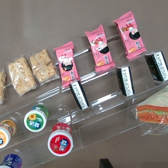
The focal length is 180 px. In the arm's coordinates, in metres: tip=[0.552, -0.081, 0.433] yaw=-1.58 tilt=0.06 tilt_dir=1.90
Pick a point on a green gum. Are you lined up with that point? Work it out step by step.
Green gum: pixel (35, 119)
Spot straight below the gripper: (66, 97)
Error right in the picture ≈ -0.070 m
Error up in the picture ≈ -0.032 m
Picture right, in the arm's axes = (cos(yaw), sin(yaw)) = (cos(-1.58), sin(-1.58)) = (-0.009, -1.000)
Picture up, in the arm's axes = (-sin(yaw), cos(yaw)) = (1.000, -0.009)
Move = error right · picture right + error up · picture up = -0.070 · (-0.009, -1.000) + (-0.032) · (1.000, -0.009) = (-0.031, 0.070) m
New position = tip + move = (0.552, -0.081) + (-0.031, 0.070) = (0.521, -0.011) m
Length of the move = √((-0.031)² + 0.070²) = 0.077 m
Lined up (within 0.02 m)? 0.077 ≥ 0.02, so no
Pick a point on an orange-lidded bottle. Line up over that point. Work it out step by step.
Orange-lidded bottle: pixel (0, 135)
Spot straight below the gripper: (66, 97)
Error right in the picture ≈ -0.161 m
Error up in the picture ≈ -0.072 m
Picture right, in the arm's axes = (cos(yaw), sin(yaw)) = (cos(-1.58), sin(-1.58)) = (-0.009, -1.000)
Picture up, in the arm's axes = (-sin(yaw), cos(yaw)) = (1.000, -0.009)
Move = error right · picture right + error up · picture up = -0.161 · (-0.009, -1.000) + (-0.072) · (1.000, -0.009) = (-0.071, 0.162) m
New position = tip + move = (0.552, -0.081) + (-0.071, 0.162) = (0.481, 0.081) m
Length of the move = √((-0.071)² + 0.162²) = 0.177 m
Lined up to begin with (within 0.02 m)? 0.177 ≥ 0.02, so no
